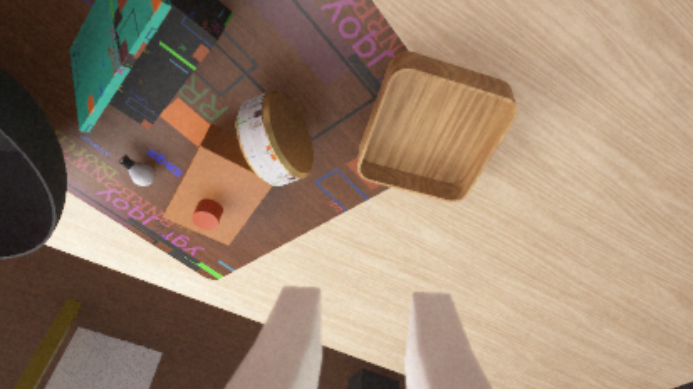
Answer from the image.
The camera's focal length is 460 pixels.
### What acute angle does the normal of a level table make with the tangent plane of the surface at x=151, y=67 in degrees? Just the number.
90

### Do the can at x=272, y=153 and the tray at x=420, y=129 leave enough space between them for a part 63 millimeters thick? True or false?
False.

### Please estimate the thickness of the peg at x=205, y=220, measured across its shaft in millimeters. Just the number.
29

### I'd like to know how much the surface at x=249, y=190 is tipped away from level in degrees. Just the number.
0

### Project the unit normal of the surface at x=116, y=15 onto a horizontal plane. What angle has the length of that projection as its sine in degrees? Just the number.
60

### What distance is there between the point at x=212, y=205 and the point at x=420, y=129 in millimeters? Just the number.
237

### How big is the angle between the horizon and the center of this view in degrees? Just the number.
47

